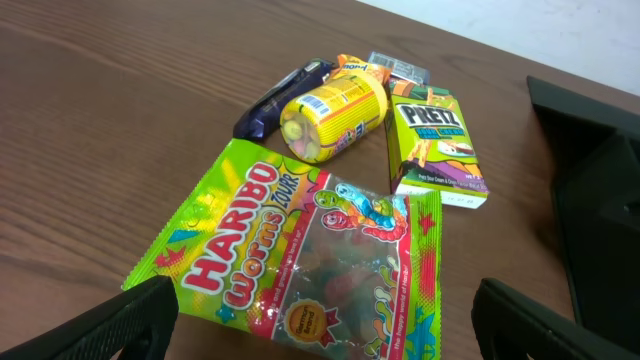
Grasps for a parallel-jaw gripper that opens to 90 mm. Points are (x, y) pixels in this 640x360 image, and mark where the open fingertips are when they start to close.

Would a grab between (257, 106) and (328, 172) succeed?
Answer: No

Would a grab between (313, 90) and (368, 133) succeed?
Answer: Yes

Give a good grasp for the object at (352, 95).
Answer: [[304, 85], [375, 141]]

